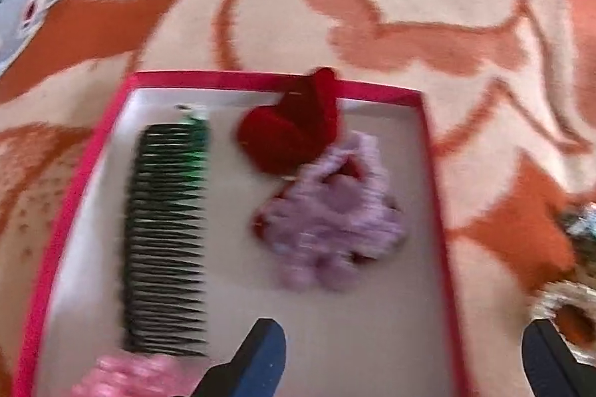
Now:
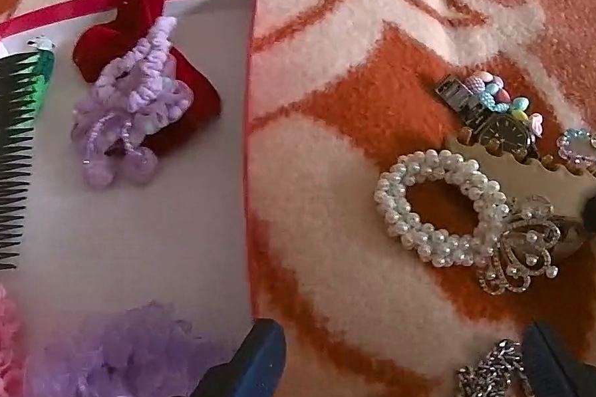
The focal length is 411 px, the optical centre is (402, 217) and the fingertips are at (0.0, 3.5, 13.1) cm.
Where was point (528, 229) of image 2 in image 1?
out of view
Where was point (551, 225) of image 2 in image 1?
out of view
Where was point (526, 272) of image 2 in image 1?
out of view
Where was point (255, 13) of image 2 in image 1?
[425, 135]
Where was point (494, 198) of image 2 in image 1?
out of view
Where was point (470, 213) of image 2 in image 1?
[590, 332]
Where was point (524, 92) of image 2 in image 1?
out of view
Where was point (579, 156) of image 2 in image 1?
out of view
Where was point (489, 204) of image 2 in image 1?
out of view
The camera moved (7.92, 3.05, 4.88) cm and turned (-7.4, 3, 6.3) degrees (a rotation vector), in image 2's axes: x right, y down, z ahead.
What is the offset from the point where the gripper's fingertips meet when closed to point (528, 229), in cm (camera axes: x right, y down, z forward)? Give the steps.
Same point in image 1: out of view, so can't triangulate
Depth: about 18.0 cm
Right of the camera: about 5.7 cm
Down from the camera: about 0.5 cm
Offset = (right, down, depth) - fingertips = (5.7, 0.5, 18.0) - (0.0, 3.5, 13.1) = (5.7, -3.0, 4.9) cm
Would the fingertips close on that exact spot? no
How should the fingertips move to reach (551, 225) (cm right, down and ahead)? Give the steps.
Same point in image 1: out of view, so can't triangulate
Depth: about 17.5 cm
Right of the camera: about 6.7 cm
Down from the camera: about 0.4 cm
Offset = (right, down, depth) - fingertips = (6.7, 0.4, 17.5) - (0.0, 3.5, 13.1) = (6.7, -3.1, 4.4) cm
Would the fingertips close on that exact spot? no
